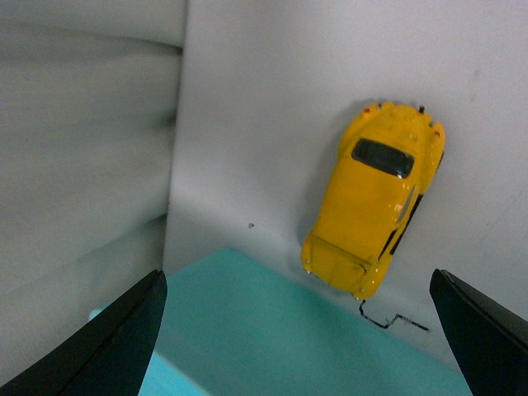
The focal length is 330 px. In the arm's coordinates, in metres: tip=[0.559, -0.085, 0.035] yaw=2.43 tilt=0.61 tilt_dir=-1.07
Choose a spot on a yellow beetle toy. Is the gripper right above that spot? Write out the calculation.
Yellow beetle toy: at (374, 198)
Where the gripper would land: (354, 216)
Gap right in the image ≈ 0.008 m
Gap up in the image ≈ 0.009 m
Image right, in the arm's axes = (cos(yaw), sin(yaw)) = (cos(2.43), sin(2.43)) = (-0.757, 0.653)
Image up, in the arm's axes = (-sin(yaw), cos(yaw)) = (-0.653, -0.757)
Move = gap right × image right + gap up × image up = 0.008 × (-0.757, 0.653) + 0.009 × (-0.653, -0.757) = (-0.012, -0.002) m
Goal = tip + move = (0.559, -0.085) + (-0.012, -0.002) = (0.547, -0.087) m
Distance to move = √((-0.012)² + (-0.002)²) = 0.012 m
Lined up (within 0.02 m)? 0.012 < 0.02, so yes
